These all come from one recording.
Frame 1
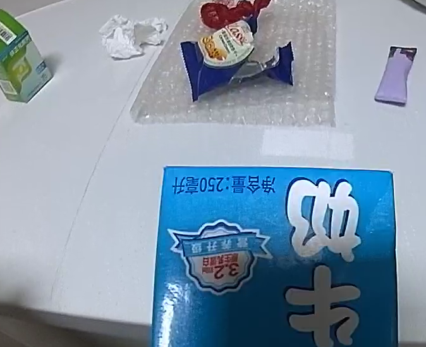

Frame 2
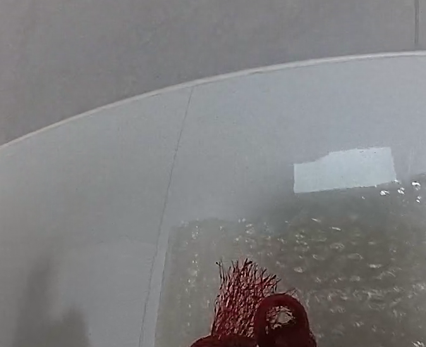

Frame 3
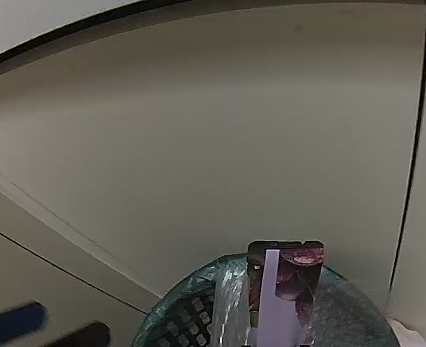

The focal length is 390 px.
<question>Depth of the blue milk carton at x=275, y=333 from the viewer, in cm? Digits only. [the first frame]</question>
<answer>8.4</answer>
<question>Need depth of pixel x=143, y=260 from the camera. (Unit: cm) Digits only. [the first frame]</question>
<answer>24.9</answer>
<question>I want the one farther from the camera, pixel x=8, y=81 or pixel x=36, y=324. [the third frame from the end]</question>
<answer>pixel x=8, y=81</answer>
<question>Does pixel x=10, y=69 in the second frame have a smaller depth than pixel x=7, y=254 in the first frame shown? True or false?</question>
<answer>False.</answer>
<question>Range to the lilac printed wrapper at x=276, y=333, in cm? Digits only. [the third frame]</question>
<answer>11.8</answer>
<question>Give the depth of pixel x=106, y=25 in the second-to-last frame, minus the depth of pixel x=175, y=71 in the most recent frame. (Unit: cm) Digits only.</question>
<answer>9.6</answer>
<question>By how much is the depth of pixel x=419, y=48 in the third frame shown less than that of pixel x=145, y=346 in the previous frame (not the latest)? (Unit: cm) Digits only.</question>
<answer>6.1</answer>
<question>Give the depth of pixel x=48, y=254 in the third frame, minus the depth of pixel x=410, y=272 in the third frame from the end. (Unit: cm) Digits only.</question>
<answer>29.3</answer>
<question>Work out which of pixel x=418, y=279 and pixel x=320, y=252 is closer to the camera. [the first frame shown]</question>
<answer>pixel x=320, y=252</answer>
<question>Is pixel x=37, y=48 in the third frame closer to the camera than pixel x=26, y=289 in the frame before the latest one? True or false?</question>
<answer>True.</answer>
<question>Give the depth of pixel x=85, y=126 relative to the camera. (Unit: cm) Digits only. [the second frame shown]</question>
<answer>37.7</answer>
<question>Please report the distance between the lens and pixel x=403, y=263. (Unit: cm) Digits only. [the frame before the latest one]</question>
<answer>18.7</answer>
